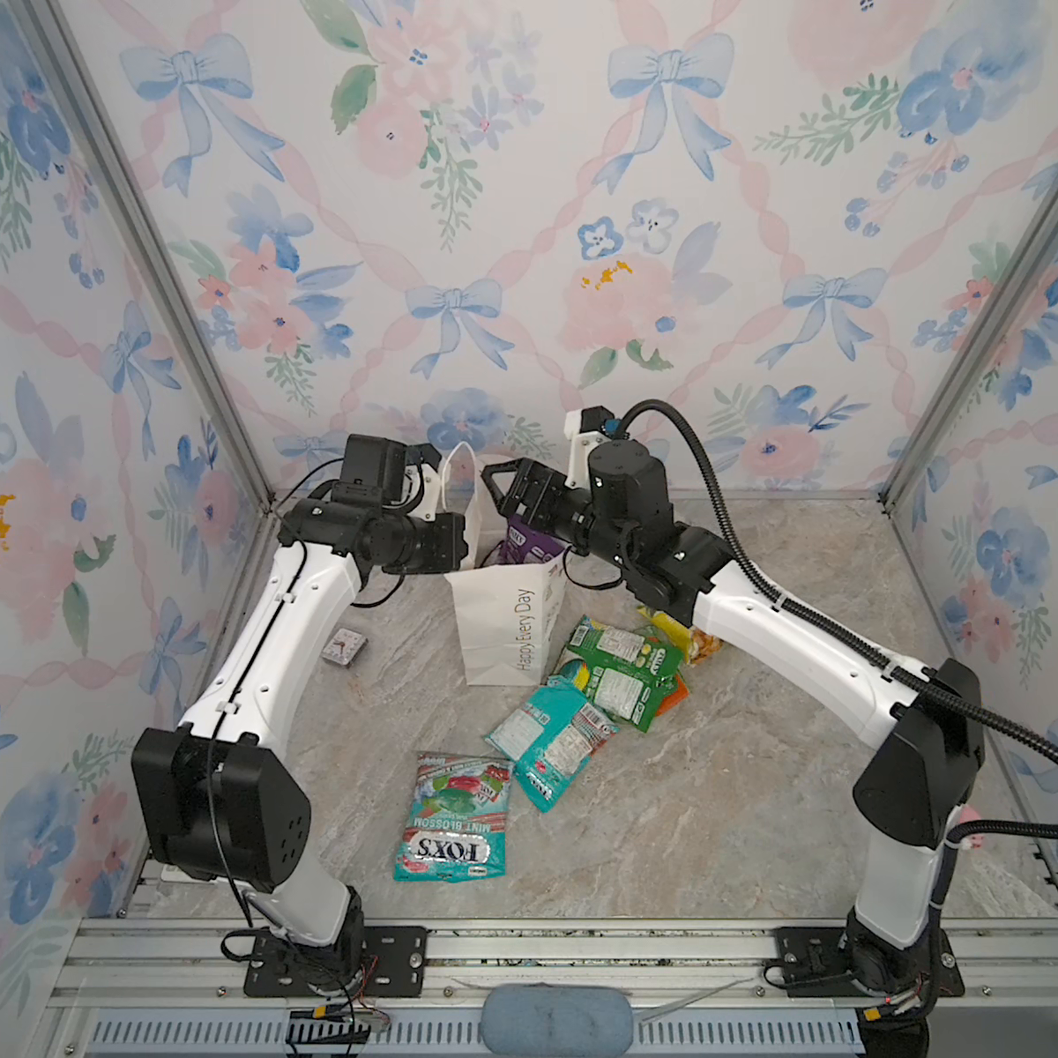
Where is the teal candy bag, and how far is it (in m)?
(556, 735), 0.897 m
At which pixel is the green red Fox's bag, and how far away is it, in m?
(458, 827), 0.831 m
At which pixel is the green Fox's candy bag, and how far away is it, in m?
(629, 672), 0.946 m
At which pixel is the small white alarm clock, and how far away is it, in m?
(346, 645), 0.998 m
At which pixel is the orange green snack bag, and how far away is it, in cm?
(681, 693), 95.1 cm
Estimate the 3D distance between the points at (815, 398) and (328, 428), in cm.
84.1
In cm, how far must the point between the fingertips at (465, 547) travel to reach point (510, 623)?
11.4
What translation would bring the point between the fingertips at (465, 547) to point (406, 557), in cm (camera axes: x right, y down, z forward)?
-4.6, 1.3, -13.6
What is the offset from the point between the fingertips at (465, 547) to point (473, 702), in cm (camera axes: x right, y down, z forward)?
-0.4, 22.3, 13.6
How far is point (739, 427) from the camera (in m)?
1.16
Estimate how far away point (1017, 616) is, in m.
0.95
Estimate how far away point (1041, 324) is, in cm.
90.8
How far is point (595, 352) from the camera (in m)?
1.05
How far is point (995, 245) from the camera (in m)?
0.91
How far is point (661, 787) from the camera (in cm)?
88.9
